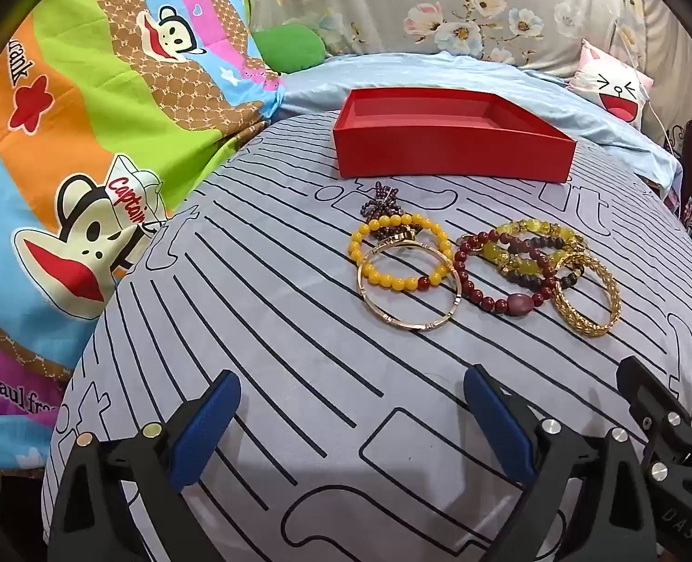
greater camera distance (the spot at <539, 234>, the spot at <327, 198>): the spot at <327, 198>
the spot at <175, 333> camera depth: 15.4 centimeters
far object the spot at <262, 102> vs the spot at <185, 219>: the spot at <262, 102>
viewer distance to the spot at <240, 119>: 40.1 centimeters
